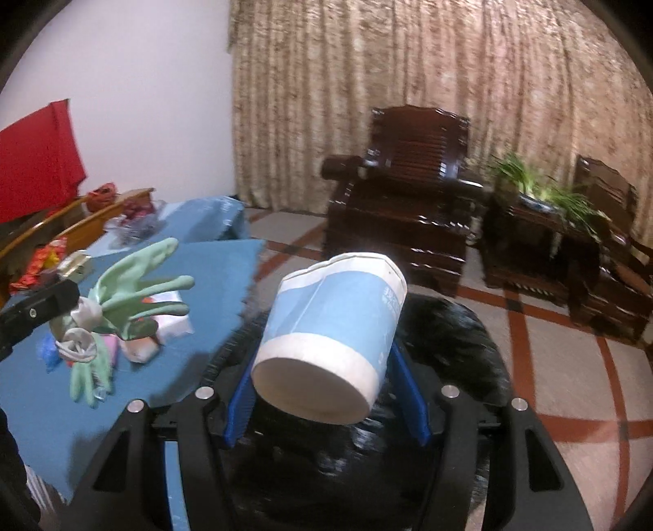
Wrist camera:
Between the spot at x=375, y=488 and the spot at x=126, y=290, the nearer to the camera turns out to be the spot at x=126, y=290.
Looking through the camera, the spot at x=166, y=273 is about forty-nine centimetres away.
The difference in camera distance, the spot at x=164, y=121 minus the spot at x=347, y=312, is one hundred forty-two centimetres.
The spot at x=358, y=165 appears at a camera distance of one hundred thirty-eight centimetres.
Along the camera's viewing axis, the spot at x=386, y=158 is one hundred sixty-one centimetres out.
